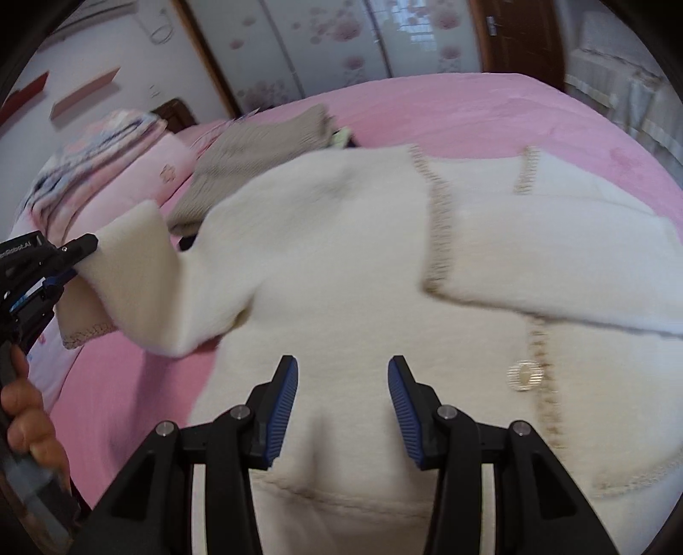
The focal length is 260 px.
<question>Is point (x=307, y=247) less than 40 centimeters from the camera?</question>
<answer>Yep</answer>
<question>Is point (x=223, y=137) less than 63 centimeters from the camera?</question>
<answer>Yep</answer>
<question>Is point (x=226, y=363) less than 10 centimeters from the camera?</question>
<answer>Nope</answer>
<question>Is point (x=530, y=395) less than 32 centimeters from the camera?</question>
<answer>Yep</answer>
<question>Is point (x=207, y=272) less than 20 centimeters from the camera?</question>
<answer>Nope</answer>
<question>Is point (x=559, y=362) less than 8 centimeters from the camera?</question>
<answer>Nope</answer>
